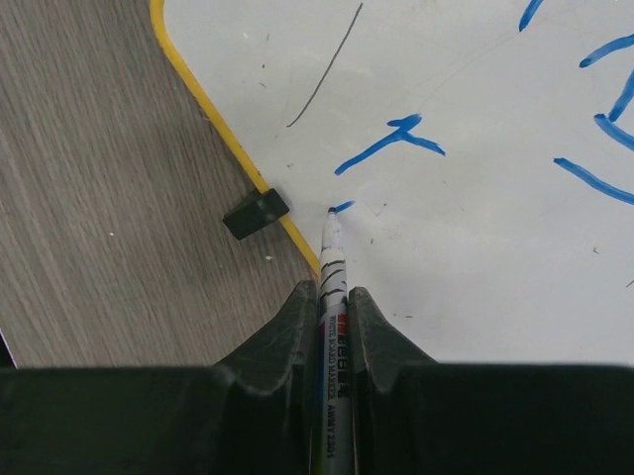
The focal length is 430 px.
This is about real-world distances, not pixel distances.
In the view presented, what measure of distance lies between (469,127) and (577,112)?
35 millimetres

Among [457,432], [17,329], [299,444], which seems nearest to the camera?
[457,432]

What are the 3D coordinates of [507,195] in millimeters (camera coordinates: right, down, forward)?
(74, -16, 161)

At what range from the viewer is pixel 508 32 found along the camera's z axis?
13.1cm

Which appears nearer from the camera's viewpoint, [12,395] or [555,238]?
[12,395]

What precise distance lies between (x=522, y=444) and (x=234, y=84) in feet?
0.58

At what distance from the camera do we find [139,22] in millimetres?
202

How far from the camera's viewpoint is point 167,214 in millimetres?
217

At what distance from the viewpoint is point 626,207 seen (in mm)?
143

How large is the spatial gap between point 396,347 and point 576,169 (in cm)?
10.4

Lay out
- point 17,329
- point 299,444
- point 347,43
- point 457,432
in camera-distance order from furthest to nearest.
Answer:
point 17,329
point 347,43
point 299,444
point 457,432

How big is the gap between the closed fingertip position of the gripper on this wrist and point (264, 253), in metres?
0.09

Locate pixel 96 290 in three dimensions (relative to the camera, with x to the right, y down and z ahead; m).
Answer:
(-0.106, 0.026, 0.212)

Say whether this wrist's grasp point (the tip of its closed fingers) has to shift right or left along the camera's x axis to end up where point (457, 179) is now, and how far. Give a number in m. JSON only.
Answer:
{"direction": "right", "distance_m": 0.049}

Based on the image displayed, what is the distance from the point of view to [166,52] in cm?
18.7

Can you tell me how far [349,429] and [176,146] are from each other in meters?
0.17

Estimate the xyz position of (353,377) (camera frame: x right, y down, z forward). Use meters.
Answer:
(0.009, 0.033, 0.101)

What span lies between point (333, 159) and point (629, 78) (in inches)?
4.23

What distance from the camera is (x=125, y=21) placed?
0.20 m

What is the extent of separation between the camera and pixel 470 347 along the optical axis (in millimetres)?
196

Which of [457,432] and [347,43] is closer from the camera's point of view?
[457,432]

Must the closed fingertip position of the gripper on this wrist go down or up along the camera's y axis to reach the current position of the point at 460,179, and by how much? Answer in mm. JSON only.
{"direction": "up", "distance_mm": 43}

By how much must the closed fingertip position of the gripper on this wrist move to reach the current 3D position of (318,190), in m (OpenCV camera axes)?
(-0.005, -0.041, 0.046)

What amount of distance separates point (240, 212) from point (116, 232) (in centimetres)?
6.0

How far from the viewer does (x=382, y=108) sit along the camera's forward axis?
162mm

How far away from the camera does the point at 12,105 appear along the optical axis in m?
0.19

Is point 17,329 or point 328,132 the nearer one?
point 328,132
